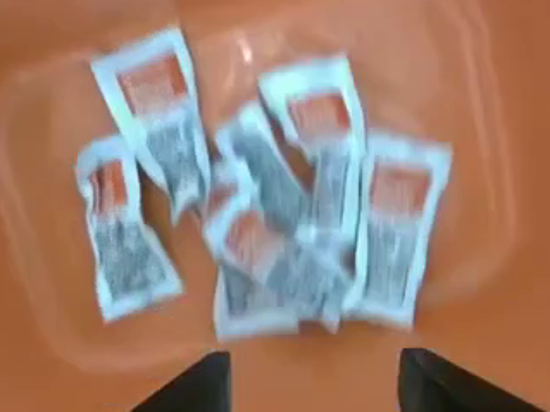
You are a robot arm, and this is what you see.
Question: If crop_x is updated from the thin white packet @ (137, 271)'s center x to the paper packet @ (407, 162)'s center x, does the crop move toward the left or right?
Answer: right

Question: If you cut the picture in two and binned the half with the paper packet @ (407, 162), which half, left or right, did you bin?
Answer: right

